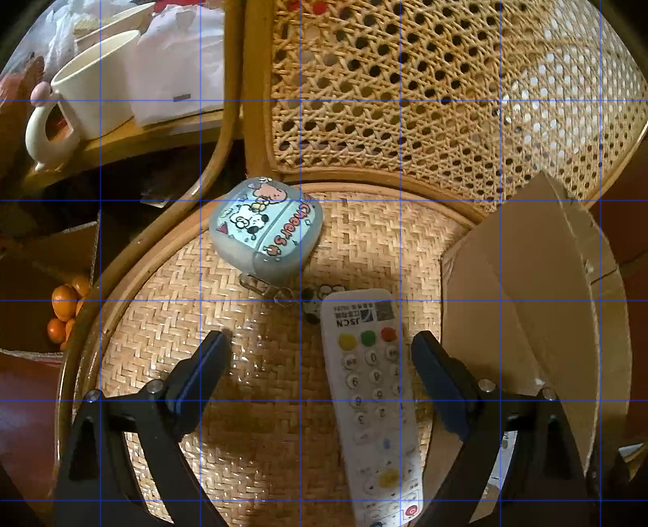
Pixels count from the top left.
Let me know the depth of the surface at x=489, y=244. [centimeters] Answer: 12.5 cm.
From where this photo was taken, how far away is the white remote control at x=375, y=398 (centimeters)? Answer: 10.8 cm.
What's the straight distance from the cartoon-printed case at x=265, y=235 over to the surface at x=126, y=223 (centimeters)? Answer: 37.1 cm.
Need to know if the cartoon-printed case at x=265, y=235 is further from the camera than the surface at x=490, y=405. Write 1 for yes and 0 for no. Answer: 1
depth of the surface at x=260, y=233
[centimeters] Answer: 12.3 cm.
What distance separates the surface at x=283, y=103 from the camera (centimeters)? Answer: 11.8 cm.
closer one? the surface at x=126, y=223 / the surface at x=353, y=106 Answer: The surface at x=353, y=106.
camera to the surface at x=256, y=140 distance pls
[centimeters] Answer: 13.6 cm.
